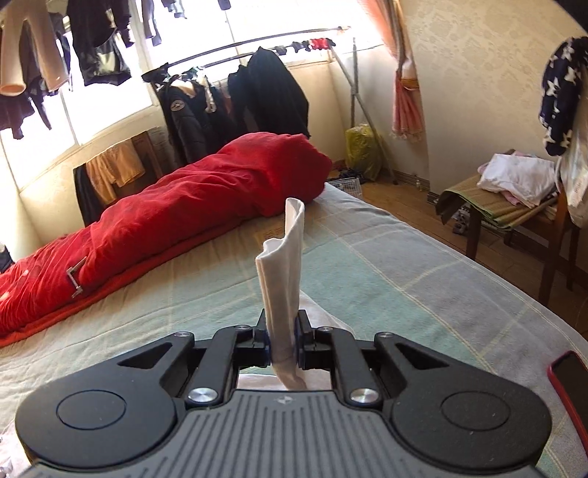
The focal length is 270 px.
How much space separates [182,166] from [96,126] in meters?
1.292

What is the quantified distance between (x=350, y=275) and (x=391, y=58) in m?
1.658

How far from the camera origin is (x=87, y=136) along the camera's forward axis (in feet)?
5.663

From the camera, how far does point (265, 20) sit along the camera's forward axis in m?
1.765

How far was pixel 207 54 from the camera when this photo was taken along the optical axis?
128.2 centimetres

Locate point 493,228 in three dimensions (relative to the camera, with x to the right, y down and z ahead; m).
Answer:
(1.055, -0.121, 1.082)

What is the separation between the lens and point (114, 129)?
69.93 inches

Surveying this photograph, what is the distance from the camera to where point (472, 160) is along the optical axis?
1.091 meters

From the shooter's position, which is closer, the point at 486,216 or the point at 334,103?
the point at 486,216

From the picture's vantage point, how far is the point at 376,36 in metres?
1.325

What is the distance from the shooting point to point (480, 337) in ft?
0.829

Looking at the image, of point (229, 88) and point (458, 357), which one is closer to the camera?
point (458, 357)

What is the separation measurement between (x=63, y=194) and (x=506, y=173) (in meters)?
2.902

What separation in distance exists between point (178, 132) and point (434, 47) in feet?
4.586

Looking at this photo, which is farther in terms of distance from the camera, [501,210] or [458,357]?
[501,210]

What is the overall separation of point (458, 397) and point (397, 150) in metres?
2.071

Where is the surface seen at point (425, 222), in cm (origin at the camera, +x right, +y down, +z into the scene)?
(81.1, -17.3, 141.9)

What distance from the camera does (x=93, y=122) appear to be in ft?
5.568

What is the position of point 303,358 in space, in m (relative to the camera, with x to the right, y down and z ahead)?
(0.007, 0.036, 0.088)

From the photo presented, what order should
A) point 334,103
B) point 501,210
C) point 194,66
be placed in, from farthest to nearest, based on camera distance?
point 334,103, point 194,66, point 501,210

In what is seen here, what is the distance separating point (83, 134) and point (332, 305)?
2.460 m

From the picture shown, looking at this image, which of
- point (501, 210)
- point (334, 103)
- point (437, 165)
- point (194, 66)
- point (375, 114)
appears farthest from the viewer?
point (334, 103)

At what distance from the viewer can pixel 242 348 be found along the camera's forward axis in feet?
0.285
